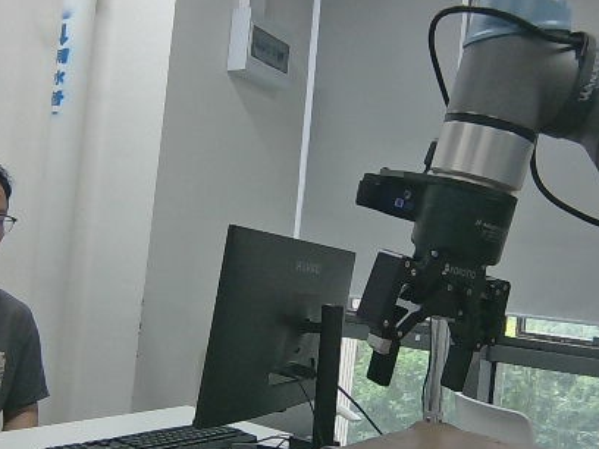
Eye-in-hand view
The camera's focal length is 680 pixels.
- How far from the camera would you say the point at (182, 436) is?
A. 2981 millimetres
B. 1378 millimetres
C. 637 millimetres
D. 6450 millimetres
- B
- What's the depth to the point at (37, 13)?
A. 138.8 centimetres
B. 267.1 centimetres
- B
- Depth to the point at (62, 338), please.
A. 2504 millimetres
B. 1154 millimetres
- A
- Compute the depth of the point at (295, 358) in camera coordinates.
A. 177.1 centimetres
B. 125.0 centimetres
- B
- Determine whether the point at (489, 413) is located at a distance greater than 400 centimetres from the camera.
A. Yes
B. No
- B
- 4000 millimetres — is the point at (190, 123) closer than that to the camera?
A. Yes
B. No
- A
